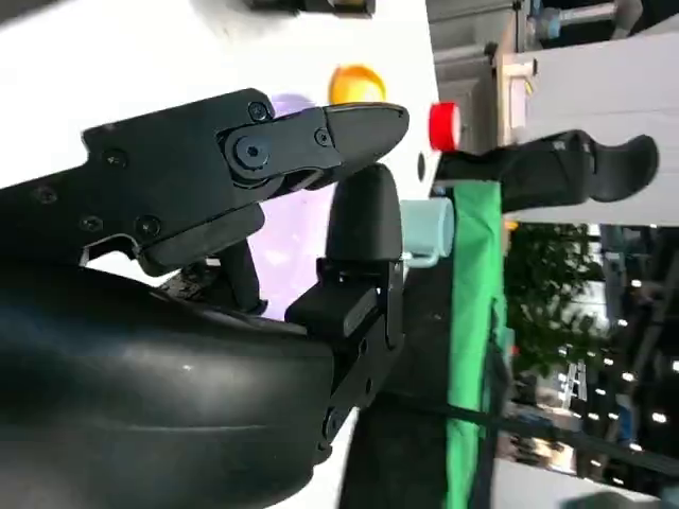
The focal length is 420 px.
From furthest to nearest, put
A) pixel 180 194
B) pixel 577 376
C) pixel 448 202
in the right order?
pixel 577 376 > pixel 448 202 > pixel 180 194

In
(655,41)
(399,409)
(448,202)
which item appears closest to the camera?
(448,202)

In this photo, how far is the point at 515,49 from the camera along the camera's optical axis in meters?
2.23

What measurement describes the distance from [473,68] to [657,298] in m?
4.11

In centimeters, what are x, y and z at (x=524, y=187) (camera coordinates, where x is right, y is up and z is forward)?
(61.1, 23.6, 137.0)

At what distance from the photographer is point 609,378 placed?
486.0 centimetres

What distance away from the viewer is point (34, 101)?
175mm

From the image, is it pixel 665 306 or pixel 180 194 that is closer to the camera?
pixel 180 194

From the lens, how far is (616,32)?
6.873ft

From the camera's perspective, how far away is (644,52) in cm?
184.0

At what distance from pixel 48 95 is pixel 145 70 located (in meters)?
0.06

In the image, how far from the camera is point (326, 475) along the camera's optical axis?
498mm

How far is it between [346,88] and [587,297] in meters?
4.60

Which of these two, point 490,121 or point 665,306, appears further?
point 665,306

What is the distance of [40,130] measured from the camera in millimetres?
180

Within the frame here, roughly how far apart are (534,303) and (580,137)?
10.234ft

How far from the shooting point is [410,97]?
2.291 feet

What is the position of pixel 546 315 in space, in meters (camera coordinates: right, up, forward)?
(2.054, -0.569, 4.105)

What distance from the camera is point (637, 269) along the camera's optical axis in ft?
15.63

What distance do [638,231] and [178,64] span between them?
5.79 m

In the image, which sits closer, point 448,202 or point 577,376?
point 448,202

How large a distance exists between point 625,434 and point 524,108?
456.2 centimetres

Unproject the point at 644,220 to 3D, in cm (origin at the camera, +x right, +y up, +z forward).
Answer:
(156.8, 19.7, 211.8)
